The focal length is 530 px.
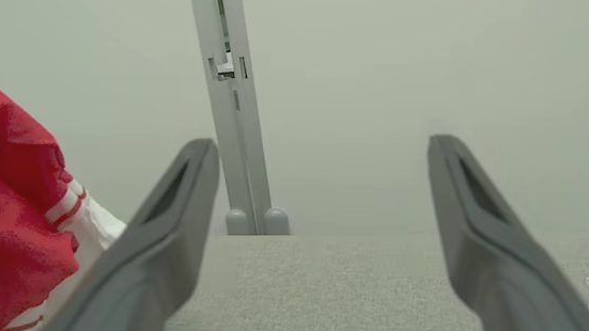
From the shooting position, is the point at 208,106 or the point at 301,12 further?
the point at 208,106

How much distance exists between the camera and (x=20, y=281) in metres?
0.28

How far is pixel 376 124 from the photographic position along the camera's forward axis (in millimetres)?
813

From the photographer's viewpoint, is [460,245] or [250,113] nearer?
[460,245]

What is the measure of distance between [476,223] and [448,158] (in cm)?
1.8

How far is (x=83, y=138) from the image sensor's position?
92.6cm

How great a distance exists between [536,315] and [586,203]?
2.725 feet

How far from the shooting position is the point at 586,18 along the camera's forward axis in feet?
2.28

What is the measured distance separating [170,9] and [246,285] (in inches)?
20.02

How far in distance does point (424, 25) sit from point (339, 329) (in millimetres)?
494

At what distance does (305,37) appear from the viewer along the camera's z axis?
30.84 inches

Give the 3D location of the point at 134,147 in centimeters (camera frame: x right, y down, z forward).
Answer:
(-27.3, -3.1, 91.4)

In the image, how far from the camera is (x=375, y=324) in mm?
400

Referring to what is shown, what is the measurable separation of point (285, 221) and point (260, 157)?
12.1 cm

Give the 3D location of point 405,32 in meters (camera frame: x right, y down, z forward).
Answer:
(0.164, -0.194, 0.750)

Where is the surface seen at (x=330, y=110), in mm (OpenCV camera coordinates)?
(59, -86, 819)

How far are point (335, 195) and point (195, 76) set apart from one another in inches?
11.80

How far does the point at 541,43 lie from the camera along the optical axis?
71.9 centimetres

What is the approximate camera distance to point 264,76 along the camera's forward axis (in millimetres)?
820

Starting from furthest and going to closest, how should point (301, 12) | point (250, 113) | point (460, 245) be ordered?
point (250, 113) > point (301, 12) > point (460, 245)

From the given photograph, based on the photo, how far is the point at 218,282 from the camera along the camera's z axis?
481 mm

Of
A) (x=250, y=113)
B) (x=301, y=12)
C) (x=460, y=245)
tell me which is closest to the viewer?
(x=460, y=245)
